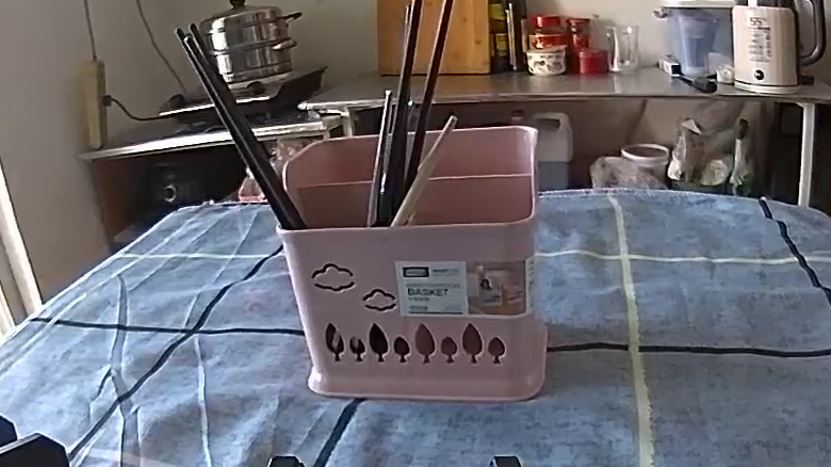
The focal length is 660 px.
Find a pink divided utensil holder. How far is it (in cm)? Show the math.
Location: (420, 311)
Opposite edges: (290, 275), (532, 261)
Apparent size = sqrt((532 - 290)**2 + (275 - 261)**2) = 242 px
Real size ~ 14.0 cm
Depth = focal length * real size / apparent size = 660 * 14.0 / 242 = 38.2 cm
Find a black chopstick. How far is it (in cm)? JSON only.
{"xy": [247, 143], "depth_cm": 34.8}
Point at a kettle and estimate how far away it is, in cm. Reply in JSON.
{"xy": [768, 47], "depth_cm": 107.0}
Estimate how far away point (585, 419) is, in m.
0.35
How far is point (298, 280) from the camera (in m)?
0.39
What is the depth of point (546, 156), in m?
1.62
